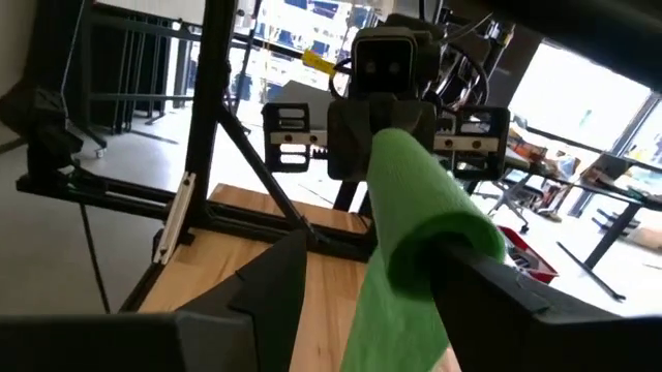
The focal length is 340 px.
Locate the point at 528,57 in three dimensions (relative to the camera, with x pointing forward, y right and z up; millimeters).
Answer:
(3218, 1843, 1256)

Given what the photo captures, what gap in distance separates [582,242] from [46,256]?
4146 mm

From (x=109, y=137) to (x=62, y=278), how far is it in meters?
1.305

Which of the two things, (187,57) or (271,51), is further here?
(271,51)

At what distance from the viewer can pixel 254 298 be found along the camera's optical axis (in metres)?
0.064

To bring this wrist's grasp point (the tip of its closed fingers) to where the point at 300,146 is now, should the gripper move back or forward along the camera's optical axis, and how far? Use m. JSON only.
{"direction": "forward", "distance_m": 0.162}

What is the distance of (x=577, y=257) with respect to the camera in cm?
296.7

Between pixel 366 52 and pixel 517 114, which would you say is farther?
pixel 517 114

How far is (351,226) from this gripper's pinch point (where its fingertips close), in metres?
0.646

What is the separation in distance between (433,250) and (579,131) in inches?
166.43

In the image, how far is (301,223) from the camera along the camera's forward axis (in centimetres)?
62.9

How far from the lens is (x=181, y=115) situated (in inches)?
118.80

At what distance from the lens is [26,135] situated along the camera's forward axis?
514mm

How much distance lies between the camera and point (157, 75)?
2.518m

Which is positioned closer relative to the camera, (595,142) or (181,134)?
(181,134)

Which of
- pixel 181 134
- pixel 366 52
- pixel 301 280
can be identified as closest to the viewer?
pixel 301 280

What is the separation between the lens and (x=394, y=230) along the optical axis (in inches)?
4.12

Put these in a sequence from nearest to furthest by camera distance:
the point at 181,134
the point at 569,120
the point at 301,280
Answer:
the point at 301,280, the point at 181,134, the point at 569,120

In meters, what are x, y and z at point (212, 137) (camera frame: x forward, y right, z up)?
(0.535, -0.200, 0.078)

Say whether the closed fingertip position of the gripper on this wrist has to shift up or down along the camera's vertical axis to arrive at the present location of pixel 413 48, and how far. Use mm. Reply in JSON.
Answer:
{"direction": "up", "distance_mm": 121}

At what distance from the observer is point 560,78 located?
3306mm

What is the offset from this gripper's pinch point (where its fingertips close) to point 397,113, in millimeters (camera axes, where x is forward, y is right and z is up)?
(122, 31, 69)

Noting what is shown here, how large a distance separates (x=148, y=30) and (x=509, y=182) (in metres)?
3.290

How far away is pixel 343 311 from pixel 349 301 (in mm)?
25

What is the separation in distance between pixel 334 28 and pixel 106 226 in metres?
2.454

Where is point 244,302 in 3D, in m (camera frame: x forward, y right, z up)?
(0.062, -0.017, -0.021)

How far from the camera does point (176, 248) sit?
54.2 centimetres
